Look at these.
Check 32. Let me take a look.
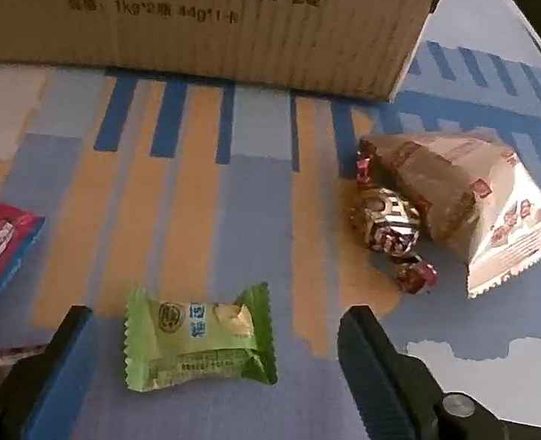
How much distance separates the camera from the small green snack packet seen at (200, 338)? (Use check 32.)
Around 12.3 cm.
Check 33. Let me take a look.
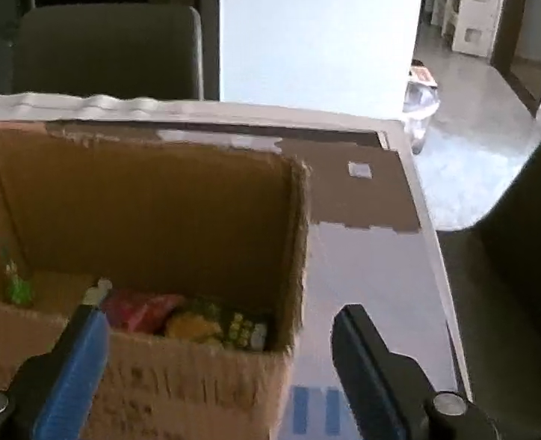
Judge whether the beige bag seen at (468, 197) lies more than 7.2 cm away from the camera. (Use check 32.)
Yes
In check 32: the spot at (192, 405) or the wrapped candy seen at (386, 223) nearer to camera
Closer: the spot at (192, 405)
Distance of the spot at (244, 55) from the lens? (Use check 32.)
Roughly 18.5 cm from the viewpoint.
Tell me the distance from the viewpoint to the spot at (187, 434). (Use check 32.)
12.1 cm or so.
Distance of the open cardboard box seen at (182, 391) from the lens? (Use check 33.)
Maybe 18.8 cm.
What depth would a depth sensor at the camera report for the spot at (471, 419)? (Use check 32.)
Roughly 7.4 cm.
